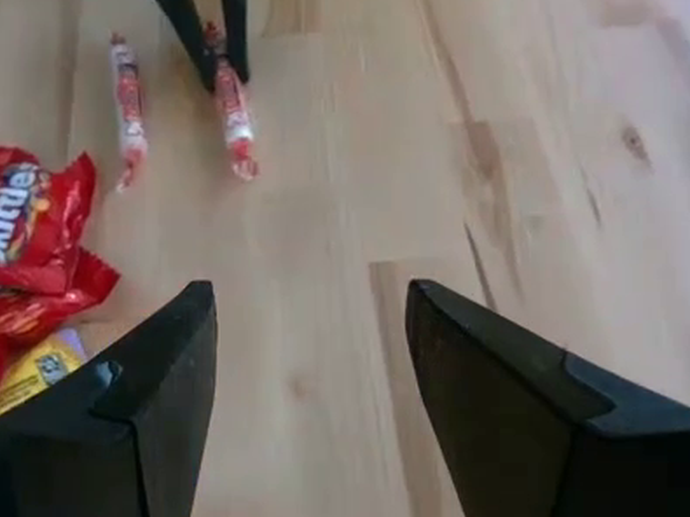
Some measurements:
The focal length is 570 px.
> Splitting the image down the middle, would the left piece hold less or more of the red packet near (x=6, y=238) than the right piece?
More.
> Someone sees this photo directly on a screen. Which half, left or right, should they look at to find the yellow packet near (x=56, y=357)?
Left.
